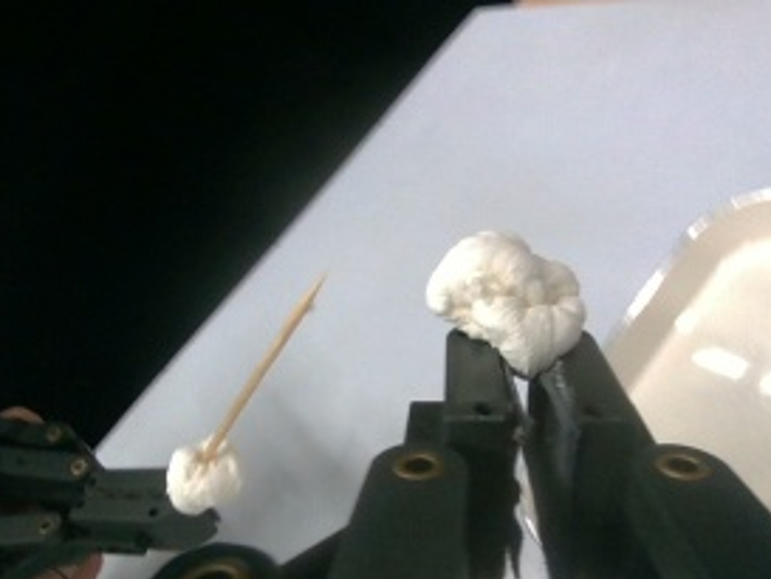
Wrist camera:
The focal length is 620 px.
Query: How far should the jaws open to grab the white marshmallow at <509, 300>? Tell me briefly.
Result: Around 1.8 centimetres, I'd say.
Query: distance camera the white marshmallow at <509, 300>
Answer in a sentence.
Result: I'd say 10.1 centimetres.
